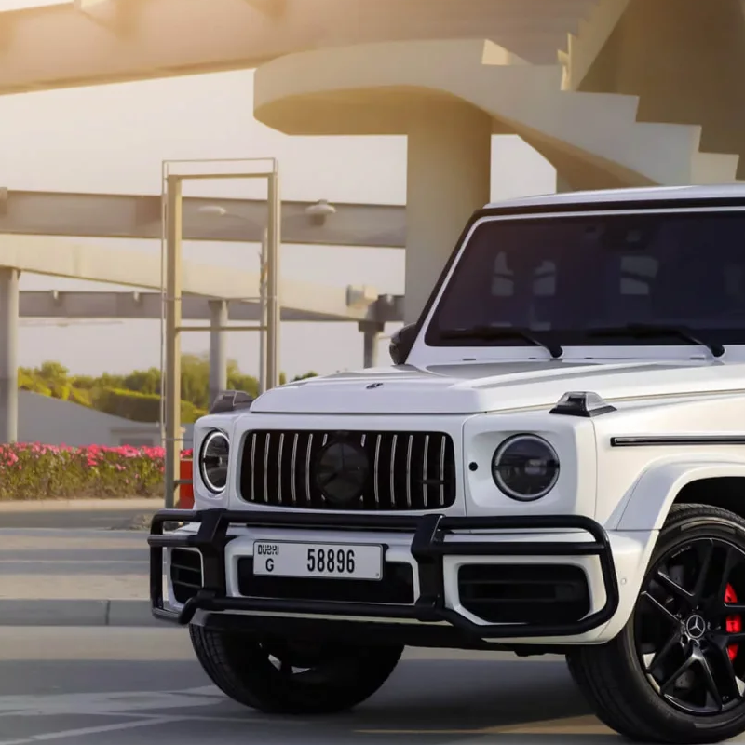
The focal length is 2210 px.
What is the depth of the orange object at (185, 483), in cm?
1209.4
